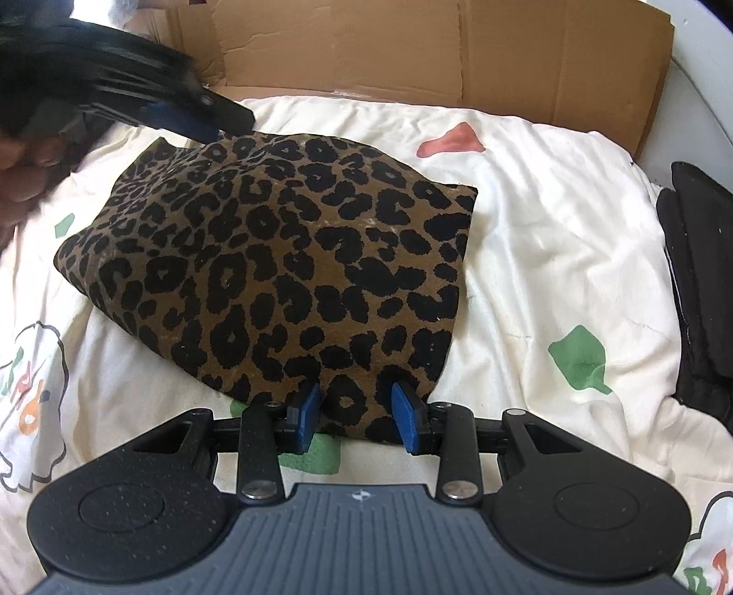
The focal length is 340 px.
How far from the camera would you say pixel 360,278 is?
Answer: 0.18 metres
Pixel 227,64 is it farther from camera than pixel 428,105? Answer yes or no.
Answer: yes
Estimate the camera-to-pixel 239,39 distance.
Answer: 0.45 metres
